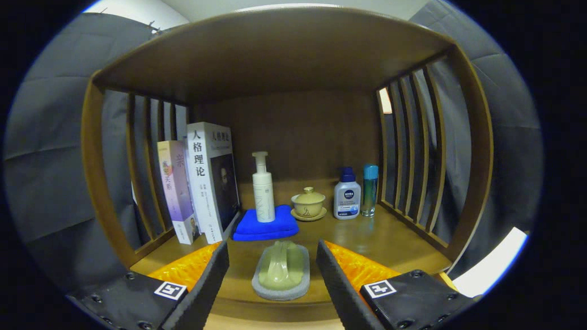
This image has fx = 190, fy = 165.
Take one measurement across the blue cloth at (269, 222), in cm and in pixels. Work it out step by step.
Physical size ~ 12.4 cm
Opposite edges: (236, 228), (295, 219)
Size in pixels = sqrt((295 - 236)**2 + (228 - 219)**2) = 60 px
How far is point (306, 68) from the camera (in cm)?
29.8
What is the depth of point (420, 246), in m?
0.226
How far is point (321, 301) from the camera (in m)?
0.169
